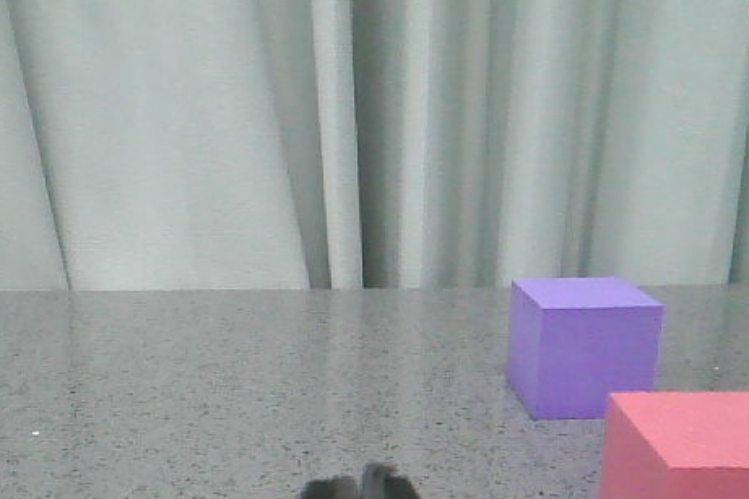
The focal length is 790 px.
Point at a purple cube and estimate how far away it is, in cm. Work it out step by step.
Pixel: (584, 334)
Opposite edges: (509, 347), (658, 347)
Size in the image = 658 - 509 = 149 px
Physical size ≈ 7.9 cm
Depth = focal length × physical size / size in the image = 790 × 7.9 / 149 = 41.9 cm
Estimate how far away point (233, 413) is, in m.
0.419
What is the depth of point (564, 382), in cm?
40.3
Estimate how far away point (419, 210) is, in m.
0.657
